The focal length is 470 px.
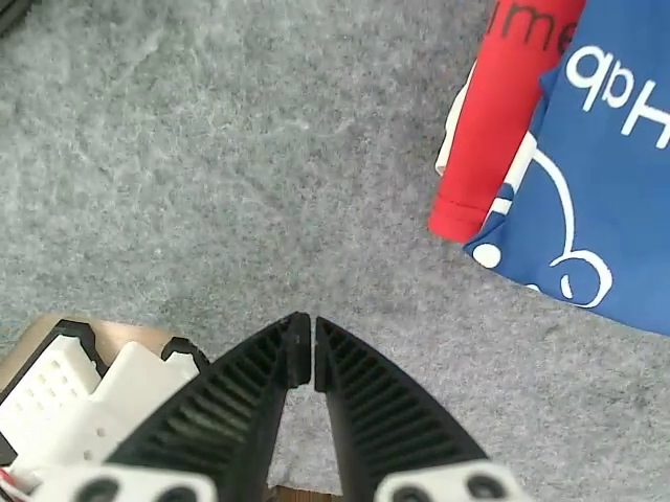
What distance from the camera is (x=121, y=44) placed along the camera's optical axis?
0.19m

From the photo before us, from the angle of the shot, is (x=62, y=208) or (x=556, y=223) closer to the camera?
(x=556, y=223)

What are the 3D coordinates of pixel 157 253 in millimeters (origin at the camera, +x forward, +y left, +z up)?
(226, 90, -1)

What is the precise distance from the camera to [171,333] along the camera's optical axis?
24.6cm

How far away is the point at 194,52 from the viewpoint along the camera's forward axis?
195 mm

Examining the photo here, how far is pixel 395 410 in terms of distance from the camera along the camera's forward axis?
96 mm

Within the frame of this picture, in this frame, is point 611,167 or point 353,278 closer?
point 611,167

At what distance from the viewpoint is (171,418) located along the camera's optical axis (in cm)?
8.9

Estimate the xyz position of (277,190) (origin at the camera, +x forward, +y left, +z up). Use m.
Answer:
(0.218, 0.031, 0.028)

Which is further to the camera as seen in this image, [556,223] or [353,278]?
[353,278]

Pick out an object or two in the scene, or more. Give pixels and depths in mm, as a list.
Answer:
- blue shirt [602, 178]: 167 mm
- folded red shirt [503, 116]: 178 mm

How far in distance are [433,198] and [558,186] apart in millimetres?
67

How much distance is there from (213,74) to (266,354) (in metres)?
0.14

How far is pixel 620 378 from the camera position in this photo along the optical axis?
273 mm

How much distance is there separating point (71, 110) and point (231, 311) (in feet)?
0.37

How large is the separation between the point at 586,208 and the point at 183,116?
165mm

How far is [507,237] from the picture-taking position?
0.18 m

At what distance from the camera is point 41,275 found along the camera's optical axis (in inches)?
8.89
